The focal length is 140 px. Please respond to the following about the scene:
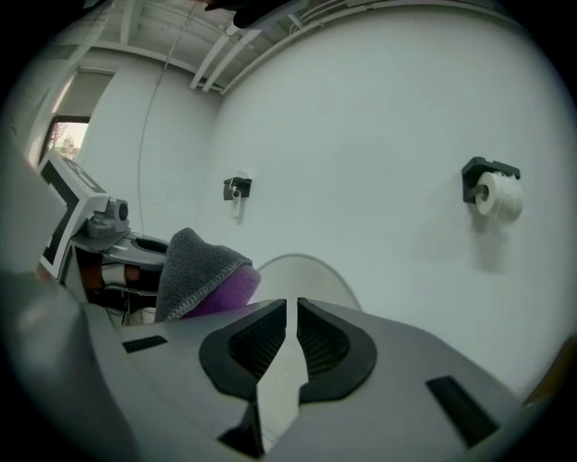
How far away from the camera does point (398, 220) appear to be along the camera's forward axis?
34.0cm

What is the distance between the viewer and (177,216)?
1286 millimetres

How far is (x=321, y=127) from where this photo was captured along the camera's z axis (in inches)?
19.41

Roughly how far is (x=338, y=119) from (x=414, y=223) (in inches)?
18.96

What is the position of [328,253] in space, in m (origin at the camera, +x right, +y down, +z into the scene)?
(0.143, 0.076, 0.482)

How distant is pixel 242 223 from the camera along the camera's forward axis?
2.730ft

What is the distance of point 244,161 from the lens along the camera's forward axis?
2.750 feet

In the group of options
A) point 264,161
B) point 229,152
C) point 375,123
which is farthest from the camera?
point 229,152

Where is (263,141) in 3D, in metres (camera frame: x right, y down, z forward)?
(-0.154, -0.548, 0.725)

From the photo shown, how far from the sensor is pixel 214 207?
1123 millimetres

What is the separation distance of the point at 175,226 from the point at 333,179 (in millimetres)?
1661

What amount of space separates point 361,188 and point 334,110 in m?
0.377

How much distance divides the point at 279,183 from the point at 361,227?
1.380 feet

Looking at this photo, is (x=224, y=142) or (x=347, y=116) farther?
(x=224, y=142)

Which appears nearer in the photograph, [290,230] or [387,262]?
[387,262]

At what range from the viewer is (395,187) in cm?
34.3

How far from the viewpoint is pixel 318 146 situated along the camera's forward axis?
1.655 feet
